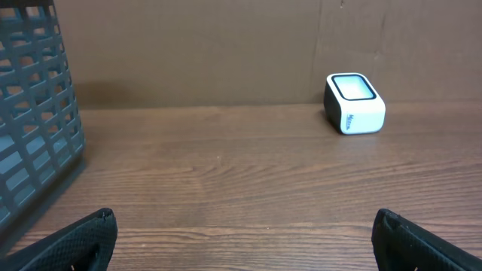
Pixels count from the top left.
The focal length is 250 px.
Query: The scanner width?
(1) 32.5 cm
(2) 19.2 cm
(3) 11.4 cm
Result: (3) 11.4 cm
